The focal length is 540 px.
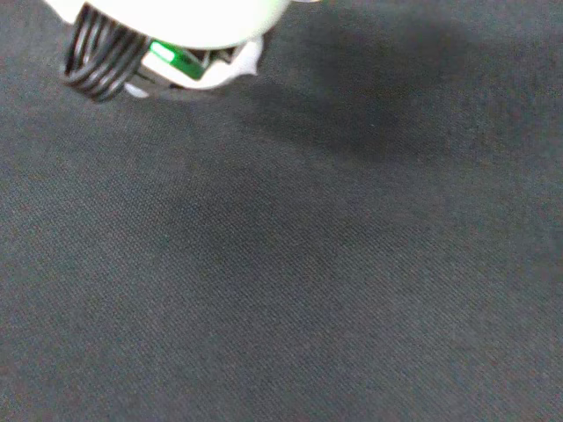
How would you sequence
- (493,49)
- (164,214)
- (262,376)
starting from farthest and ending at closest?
(493,49) > (164,214) > (262,376)

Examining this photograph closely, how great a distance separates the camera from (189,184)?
139mm

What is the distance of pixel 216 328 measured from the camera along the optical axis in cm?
12.0

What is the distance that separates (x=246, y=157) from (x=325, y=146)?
0.021m

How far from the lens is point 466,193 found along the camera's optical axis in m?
0.135

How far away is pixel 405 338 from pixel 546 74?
8.9cm

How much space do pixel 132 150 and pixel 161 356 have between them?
0.057 m

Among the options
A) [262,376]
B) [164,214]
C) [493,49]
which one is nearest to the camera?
[262,376]

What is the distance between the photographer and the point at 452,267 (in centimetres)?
12.5

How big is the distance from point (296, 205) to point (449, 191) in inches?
1.51

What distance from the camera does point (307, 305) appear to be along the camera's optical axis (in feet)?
0.401

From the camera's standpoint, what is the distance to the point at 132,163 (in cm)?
14.3

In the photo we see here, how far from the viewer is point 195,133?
0.483 feet

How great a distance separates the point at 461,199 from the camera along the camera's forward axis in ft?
0.440

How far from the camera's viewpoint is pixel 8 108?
0.505 ft

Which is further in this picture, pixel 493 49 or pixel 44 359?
pixel 493 49

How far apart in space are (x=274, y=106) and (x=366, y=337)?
2.72 inches

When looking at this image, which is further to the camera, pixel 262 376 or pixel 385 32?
pixel 385 32

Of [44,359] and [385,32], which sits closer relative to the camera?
[44,359]

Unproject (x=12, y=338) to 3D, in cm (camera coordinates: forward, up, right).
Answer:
(12.1, -2.8, -6.1)

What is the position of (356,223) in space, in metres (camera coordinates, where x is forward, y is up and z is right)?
(0.132, -0.003, 0.018)

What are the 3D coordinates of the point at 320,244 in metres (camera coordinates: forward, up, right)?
(0.129, -0.008, 0.009)

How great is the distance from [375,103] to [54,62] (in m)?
0.096
